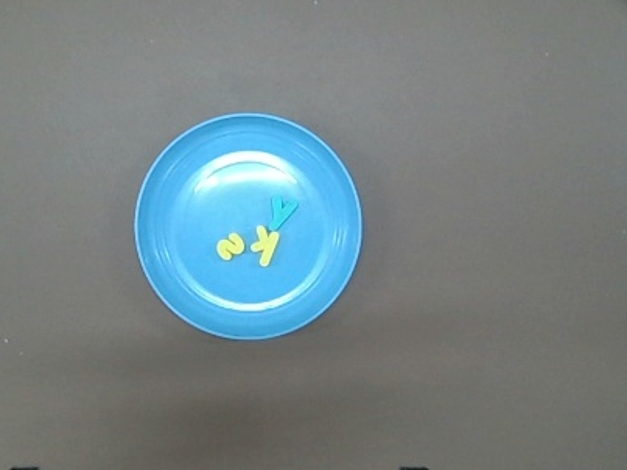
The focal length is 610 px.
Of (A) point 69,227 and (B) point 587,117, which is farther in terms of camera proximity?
(B) point 587,117

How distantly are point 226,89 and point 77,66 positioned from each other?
0.443 ft

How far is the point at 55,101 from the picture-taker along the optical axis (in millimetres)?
524

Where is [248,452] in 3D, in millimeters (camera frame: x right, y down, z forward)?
(-62, 205, 559)

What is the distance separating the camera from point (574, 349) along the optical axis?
585mm

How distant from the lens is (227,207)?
53.7 cm

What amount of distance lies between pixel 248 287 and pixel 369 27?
0.842 ft

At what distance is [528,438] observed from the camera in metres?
0.58

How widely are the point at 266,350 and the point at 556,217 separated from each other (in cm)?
29.4

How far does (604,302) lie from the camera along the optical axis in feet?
1.92

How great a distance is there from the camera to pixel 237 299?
1.774ft

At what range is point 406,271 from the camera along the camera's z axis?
565 millimetres

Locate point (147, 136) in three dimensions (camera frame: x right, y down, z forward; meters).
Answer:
(-0.150, -0.089, 0.534)

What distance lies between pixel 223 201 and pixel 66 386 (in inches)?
8.93

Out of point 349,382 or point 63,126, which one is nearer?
point 63,126

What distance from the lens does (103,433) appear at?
0.54 metres

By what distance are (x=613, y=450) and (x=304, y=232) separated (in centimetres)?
36.5

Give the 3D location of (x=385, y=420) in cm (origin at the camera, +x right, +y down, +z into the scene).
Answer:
(6.6, 17.5, 57.0)

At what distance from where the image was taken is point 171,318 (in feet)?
1.79

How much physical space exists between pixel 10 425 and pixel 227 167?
316 millimetres
